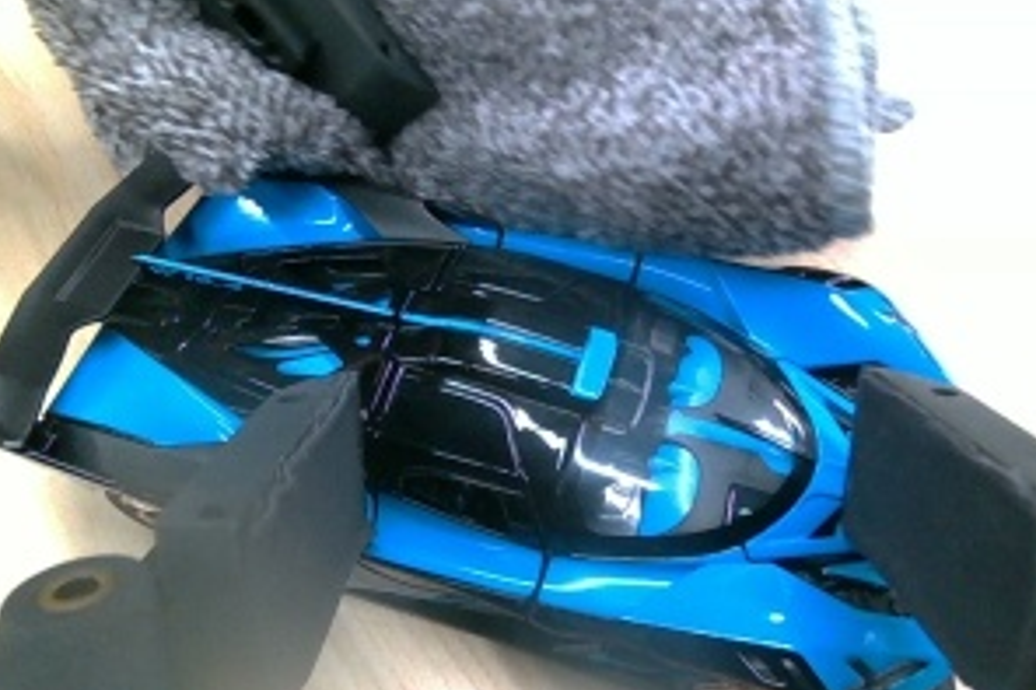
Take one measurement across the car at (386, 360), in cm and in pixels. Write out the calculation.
Physical span ≈ 12.5 cm
Endpoints: (62, 249), (836, 514)
Apparent span = √((836 − 62)² + (514 − 249)²) = 818 px
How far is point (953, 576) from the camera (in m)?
0.070
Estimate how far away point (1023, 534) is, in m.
0.062
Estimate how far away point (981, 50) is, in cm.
19.0
